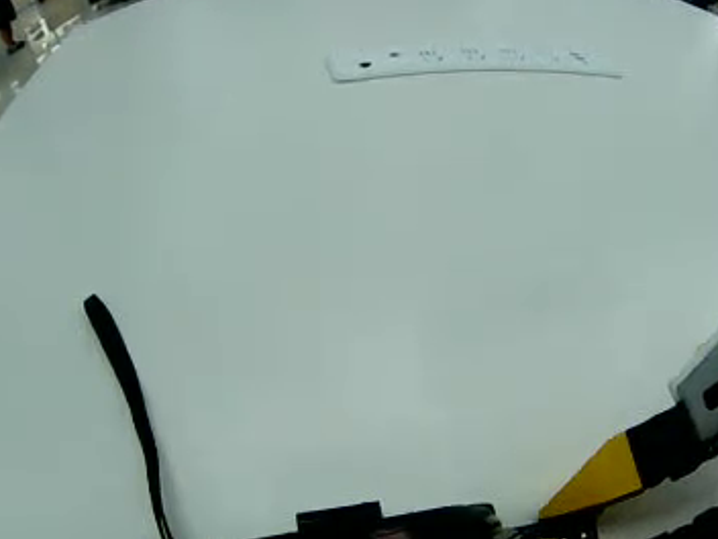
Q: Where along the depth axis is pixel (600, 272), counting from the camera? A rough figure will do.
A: Somewhere near 21 centimeters.
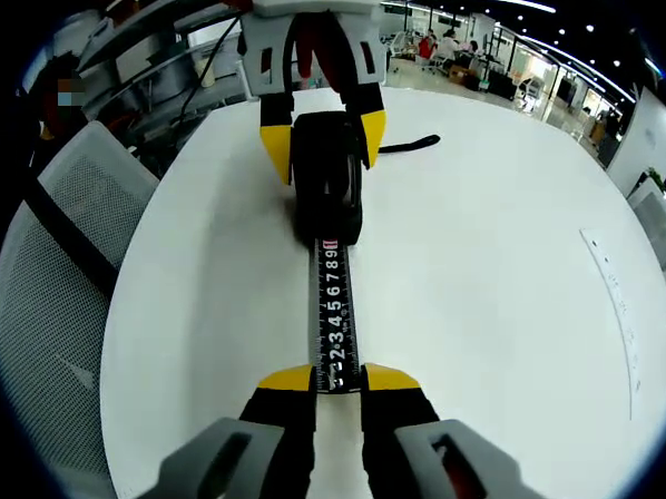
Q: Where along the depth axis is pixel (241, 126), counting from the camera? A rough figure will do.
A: Somewhere near 33 centimeters.
